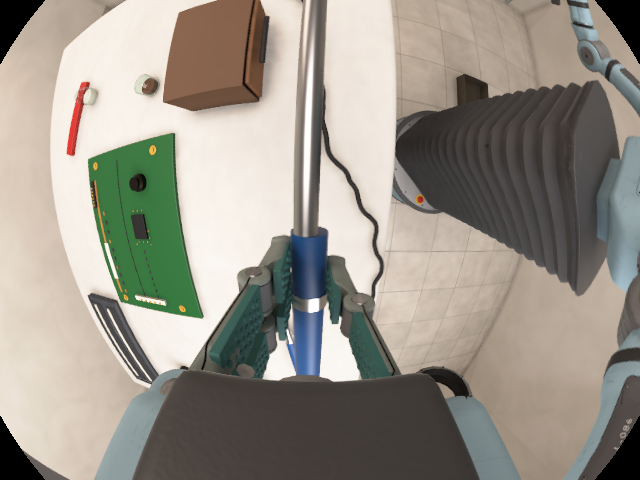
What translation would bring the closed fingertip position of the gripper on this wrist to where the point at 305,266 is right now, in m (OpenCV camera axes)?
(-0.001, -0.009, -0.008)

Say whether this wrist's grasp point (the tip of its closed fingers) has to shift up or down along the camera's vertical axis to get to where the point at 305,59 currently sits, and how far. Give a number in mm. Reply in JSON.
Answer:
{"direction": "up", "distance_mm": 114}

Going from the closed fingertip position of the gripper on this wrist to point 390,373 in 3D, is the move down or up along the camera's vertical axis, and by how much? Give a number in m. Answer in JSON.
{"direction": "down", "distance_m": 0.019}

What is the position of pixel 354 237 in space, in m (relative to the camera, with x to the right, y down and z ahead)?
(0.073, -0.005, 0.460)

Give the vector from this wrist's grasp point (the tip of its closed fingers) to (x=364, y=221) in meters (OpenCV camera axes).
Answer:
(0.099, -0.063, 0.318)

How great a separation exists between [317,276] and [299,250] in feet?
0.063

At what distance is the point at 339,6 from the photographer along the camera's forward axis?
275mm

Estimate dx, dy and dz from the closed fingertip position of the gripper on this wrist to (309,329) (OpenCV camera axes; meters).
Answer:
(0.000, 0.036, 0.010)

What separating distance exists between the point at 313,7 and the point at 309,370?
0.809ft

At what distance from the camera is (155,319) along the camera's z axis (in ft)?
1.794

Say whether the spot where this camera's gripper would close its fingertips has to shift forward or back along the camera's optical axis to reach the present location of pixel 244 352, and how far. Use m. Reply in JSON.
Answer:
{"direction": "back", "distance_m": 0.065}

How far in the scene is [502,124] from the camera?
283 mm

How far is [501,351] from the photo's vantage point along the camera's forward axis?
1.393 m

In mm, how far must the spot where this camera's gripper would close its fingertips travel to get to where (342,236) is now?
334

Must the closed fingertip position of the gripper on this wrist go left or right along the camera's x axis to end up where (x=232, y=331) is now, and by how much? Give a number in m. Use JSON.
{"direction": "left", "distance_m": 0.019}

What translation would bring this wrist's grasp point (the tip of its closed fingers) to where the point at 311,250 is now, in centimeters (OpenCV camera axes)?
(0.2, -1.9, -1.1)

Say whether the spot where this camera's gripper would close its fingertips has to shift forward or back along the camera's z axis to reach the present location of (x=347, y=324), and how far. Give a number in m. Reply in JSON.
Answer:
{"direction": "back", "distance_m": 0.035}

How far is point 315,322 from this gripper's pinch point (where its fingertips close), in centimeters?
3.2

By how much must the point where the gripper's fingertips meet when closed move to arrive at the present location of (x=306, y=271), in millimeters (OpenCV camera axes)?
(-1, -6, -7)

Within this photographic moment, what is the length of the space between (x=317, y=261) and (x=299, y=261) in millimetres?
10
